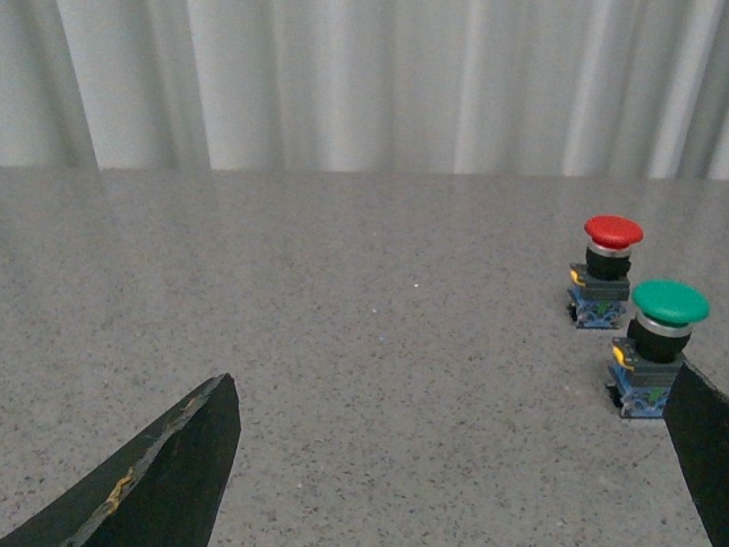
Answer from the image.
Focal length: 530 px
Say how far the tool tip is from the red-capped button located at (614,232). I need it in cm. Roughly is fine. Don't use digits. twenty-nine centimetres
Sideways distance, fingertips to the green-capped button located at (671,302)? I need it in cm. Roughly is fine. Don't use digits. right by thirteen centimetres
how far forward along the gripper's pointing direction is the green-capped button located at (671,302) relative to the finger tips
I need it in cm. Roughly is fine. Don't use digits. fifteen centimetres
